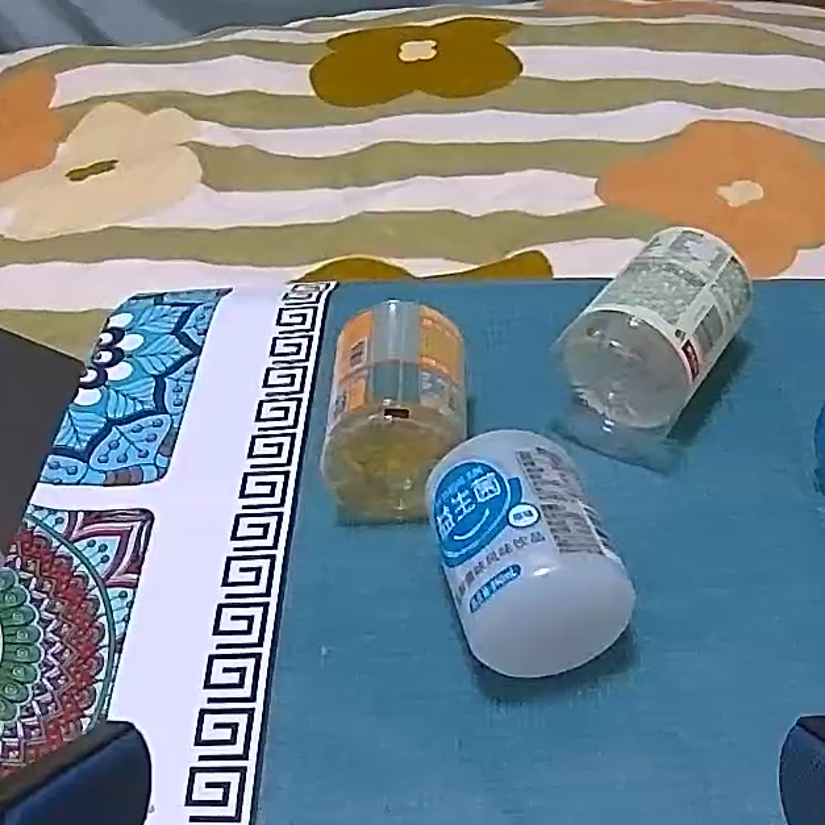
**Question:** Turn the picture a quarter turn counterclockwise: would the white cup at pixel (532,554) be below or above the yellow cup at pixel (387,409)?
A) below
B) above
**Answer:** B

**Question:** In the camera's view, which way would the yellow cup at pixel (387,409) need to slide to line up with the white cup at pixel (532,554): right or left?
A) left
B) right
**Answer:** B

